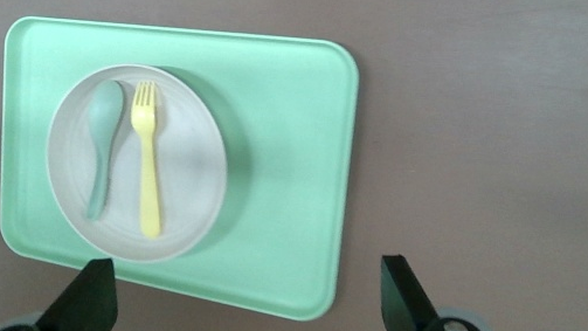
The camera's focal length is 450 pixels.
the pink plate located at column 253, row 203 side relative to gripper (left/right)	can't see any pink plate
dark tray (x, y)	no dark tray in view
the plate located at column 188, row 170 forward distance from tips along the tool axis	28 centimetres
can see the tray	yes
